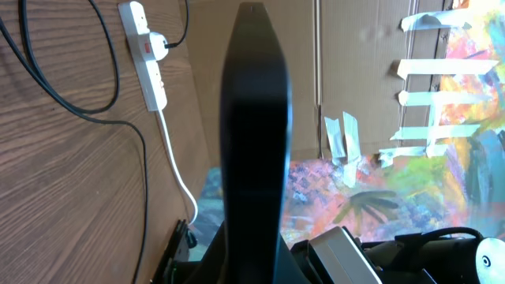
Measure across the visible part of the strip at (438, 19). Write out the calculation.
Actual size ≈ 20.9 cm
Edge pixels: (401, 21), (468, 18)
Size in pixels = √((468 - 401)² + (21 - 18)²) = 67 px
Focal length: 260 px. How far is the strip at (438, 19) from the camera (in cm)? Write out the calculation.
Depth = focal length · actual size / size in pixels = 260 · 20.9 / 67 = 81.1 cm
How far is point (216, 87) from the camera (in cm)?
92.5
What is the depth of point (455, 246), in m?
0.18
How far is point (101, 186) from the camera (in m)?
0.37
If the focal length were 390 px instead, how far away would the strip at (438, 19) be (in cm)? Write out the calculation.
Depth = focal length · actual size / size in pixels = 390 · 20.9 / 67 = 121.7 cm
